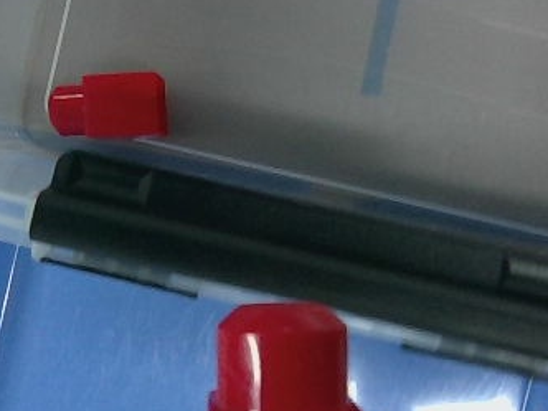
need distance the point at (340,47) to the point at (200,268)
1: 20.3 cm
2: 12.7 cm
1

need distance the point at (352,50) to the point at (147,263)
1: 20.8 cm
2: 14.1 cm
1

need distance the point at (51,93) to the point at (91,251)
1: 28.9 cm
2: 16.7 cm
2

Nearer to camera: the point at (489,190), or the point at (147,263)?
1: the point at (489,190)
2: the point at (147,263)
2

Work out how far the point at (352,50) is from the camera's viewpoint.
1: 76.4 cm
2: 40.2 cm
2

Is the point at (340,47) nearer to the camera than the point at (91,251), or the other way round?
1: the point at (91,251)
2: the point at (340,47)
1

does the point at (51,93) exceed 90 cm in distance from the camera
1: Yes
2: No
2

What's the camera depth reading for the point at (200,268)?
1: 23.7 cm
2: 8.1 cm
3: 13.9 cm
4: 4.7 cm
1

